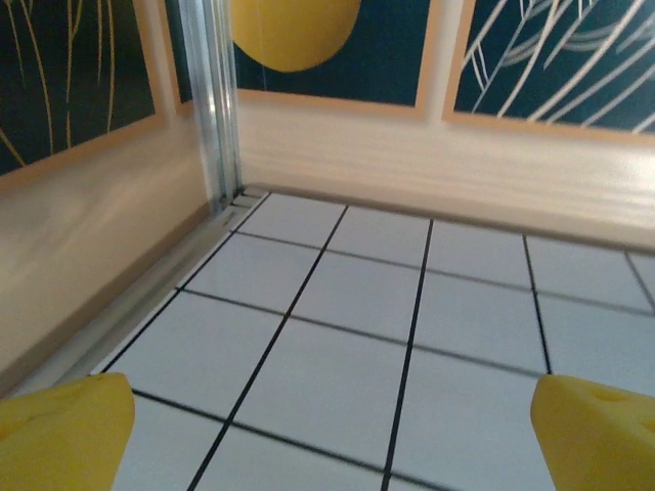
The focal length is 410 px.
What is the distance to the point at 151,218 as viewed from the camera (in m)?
0.437

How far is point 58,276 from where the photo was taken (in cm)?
33.6

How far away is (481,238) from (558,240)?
8.4cm

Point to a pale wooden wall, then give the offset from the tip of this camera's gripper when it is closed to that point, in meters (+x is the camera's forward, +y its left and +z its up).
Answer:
(409,153), offset (0.374, -0.096, 0.143)

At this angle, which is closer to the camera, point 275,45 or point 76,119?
point 76,119

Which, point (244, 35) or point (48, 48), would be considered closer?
point (48, 48)

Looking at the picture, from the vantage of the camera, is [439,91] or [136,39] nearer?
[136,39]

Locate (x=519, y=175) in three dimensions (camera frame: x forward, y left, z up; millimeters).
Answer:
(443, -213, 80)

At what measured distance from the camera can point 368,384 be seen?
27.7cm

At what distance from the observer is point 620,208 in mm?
428

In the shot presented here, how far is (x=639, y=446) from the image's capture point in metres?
0.064

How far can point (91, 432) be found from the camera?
7.9 centimetres

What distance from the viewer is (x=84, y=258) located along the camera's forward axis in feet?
1.176

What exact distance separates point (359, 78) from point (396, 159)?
9.9 centimetres

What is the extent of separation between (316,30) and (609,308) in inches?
15.53

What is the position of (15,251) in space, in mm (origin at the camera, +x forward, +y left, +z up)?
(297, 230, -2)

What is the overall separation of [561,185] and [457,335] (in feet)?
0.772

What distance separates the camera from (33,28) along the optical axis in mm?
284
